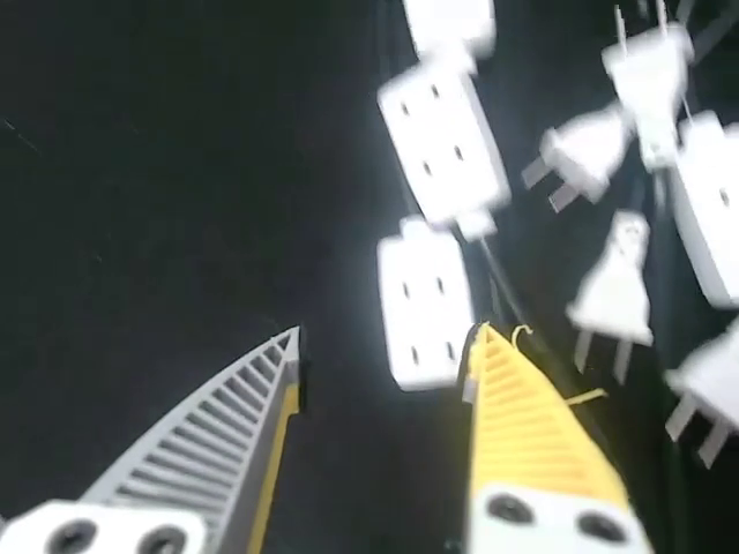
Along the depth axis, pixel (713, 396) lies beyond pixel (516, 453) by 6.8 cm.
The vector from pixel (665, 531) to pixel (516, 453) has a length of 11.7 cm.
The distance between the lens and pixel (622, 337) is 17.0 cm.
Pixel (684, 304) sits 16.6 cm from the camera.
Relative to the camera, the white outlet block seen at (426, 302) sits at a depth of 17.6 cm.
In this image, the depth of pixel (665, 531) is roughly 16.5 cm.
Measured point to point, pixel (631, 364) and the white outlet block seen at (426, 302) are 6.8 cm apart.
